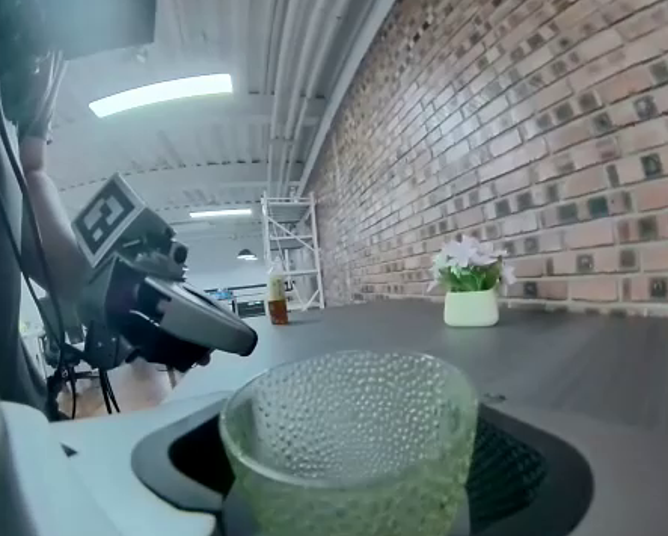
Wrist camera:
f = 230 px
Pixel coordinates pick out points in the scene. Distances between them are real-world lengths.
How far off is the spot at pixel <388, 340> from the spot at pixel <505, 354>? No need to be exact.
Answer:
The distance separating the spot at pixel <505, 354> and the spot at pixel <388, 340> is roughly 0.2 meters.
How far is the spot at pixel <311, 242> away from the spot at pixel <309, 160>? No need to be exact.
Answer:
distance from the spot at pixel <311, 242> to the spot at pixel <309, 160> is roughly 1.1 meters
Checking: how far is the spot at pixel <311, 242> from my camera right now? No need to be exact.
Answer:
Measured from the camera, the spot at pixel <311, 242> is 2.8 meters away.
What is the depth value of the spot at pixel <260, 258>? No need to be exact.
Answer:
Judging by eye, the spot at pixel <260, 258> is 4.7 meters from the camera.
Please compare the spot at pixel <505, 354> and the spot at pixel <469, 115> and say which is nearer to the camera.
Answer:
Measured from the camera, the closer of the spot at pixel <505, 354> and the spot at pixel <469, 115> is the spot at pixel <505, 354>.
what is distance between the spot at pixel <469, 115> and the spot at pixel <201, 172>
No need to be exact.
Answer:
The actual distance between the spot at pixel <469, 115> and the spot at pixel <201, 172> is close to 3.9 meters.
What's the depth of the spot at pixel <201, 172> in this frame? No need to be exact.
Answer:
Along the camera's viewing axis, the spot at pixel <201, 172> is 3.3 meters out.
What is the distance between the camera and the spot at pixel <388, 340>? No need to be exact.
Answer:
The camera sees the spot at pixel <388, 340> at a depth of 0.4 meters.
